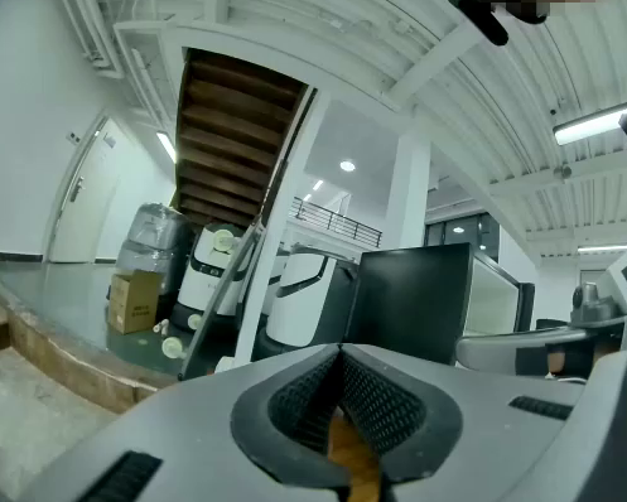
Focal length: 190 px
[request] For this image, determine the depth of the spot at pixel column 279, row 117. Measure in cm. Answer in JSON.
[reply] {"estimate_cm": 207.7}
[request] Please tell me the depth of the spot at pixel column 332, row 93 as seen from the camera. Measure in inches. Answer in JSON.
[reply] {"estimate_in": 67.4}
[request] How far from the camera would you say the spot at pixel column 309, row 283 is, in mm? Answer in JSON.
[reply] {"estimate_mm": 1599}
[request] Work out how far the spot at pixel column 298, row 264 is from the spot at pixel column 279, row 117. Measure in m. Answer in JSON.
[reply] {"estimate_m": 1.810}
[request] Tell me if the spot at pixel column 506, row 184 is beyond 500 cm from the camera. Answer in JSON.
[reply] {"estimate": false}
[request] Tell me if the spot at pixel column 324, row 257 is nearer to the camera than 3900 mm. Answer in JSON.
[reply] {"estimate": true}
